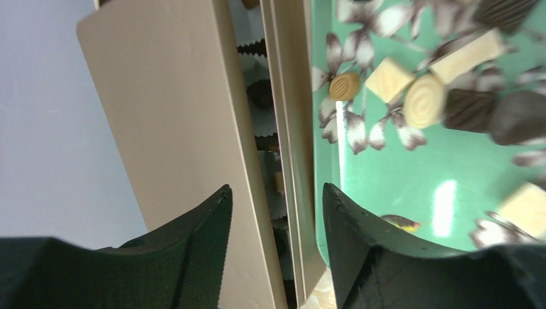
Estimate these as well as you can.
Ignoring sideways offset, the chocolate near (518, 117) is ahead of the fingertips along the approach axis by 0.038 meters.
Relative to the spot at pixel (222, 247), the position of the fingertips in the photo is higher.
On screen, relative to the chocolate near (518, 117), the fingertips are lower.
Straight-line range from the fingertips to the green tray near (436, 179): 0.136 meters.
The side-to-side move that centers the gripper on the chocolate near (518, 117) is 0.140 meters to the right.
